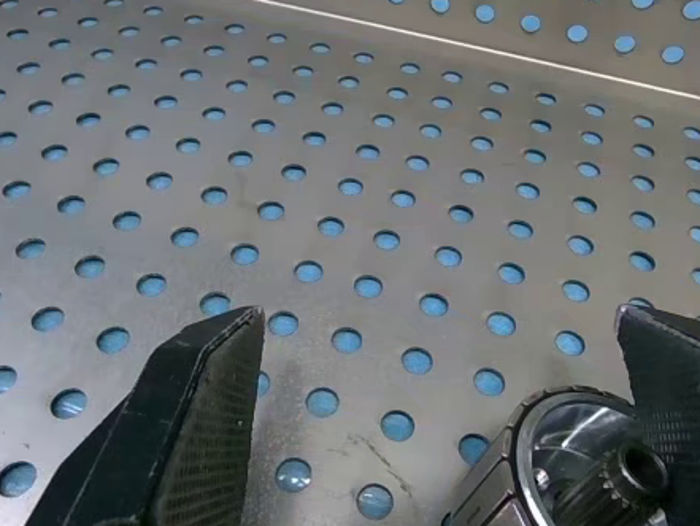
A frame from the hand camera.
### Kindly provide the distance between pixel 356,153 and pixel 61,428.
a. 54 millimeters
b. 331 millimeters
c. 98 millimeters
d. 181 millimeters
c

### From the camera, how far is pixel 667,32?
a. 192 millimeters
b. 137 millimeters
a

### How much larger is the depth of pixel 121,72 than that of pixel 569,491?
a. 66 millimeters
b. 104 millimeters
b

### What distance separates pixel 61,428 from the camera?
a. 64 millimeters
b. 413 millimeters
c. 221 millimeters
d. 119 millimeters
d

